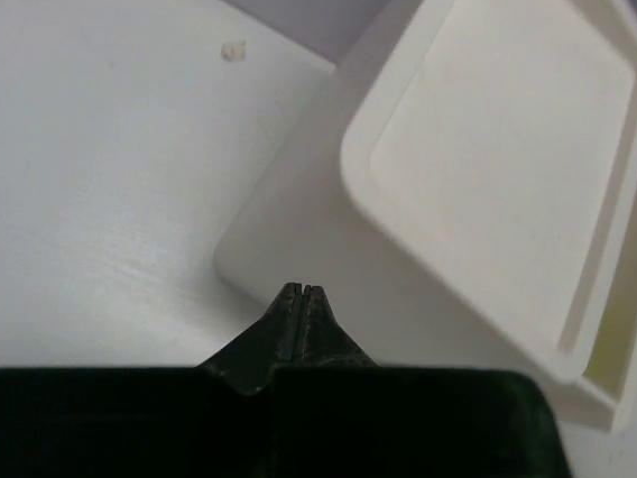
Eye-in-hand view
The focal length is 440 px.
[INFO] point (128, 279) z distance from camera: 391 mm
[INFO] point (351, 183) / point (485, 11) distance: 189 mm
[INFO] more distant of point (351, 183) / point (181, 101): point (181, 101)
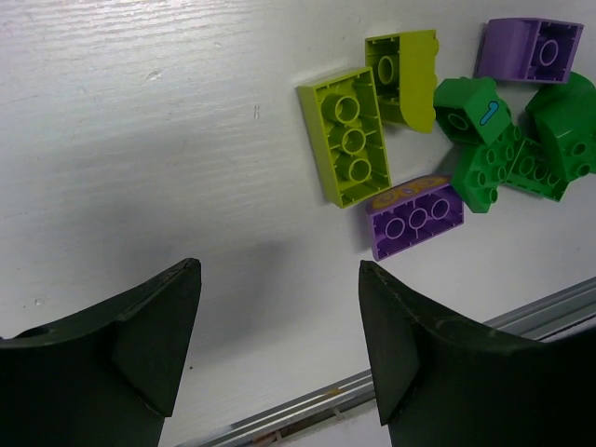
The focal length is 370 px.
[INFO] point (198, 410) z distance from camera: 238 mm
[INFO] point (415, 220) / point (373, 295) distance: 114 mm
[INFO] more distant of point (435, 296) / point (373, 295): point (435, 296)
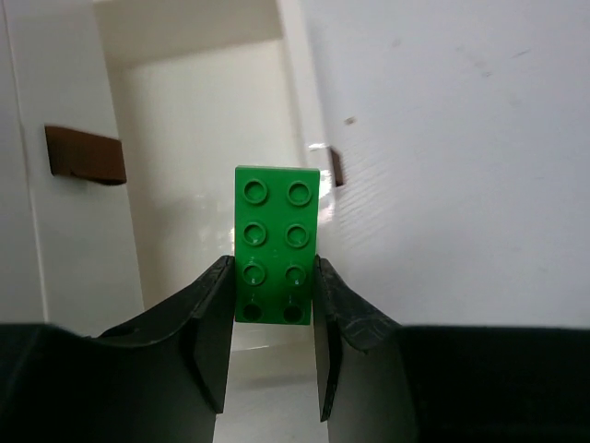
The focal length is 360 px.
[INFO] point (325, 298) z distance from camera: 100 mm
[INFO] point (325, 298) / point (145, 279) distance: 208 mm
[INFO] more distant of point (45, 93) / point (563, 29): point (563, 29)
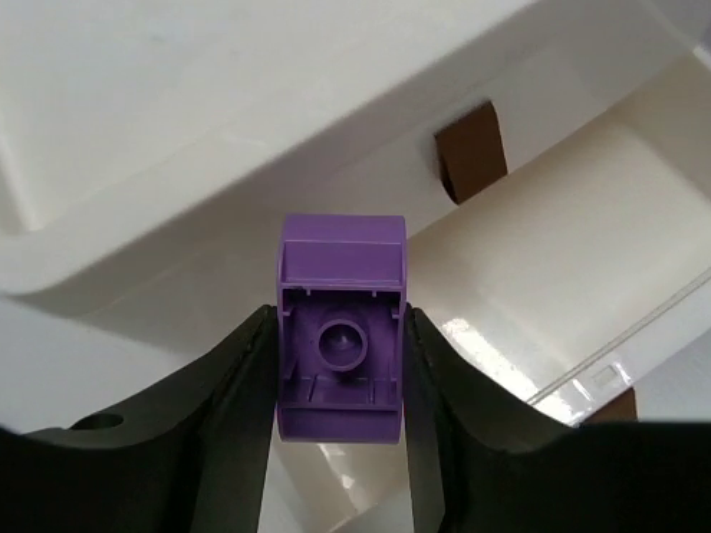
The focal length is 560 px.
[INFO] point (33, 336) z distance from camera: 420 mm
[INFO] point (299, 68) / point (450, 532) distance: 122 mm
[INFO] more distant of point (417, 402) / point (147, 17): point (147, 17)
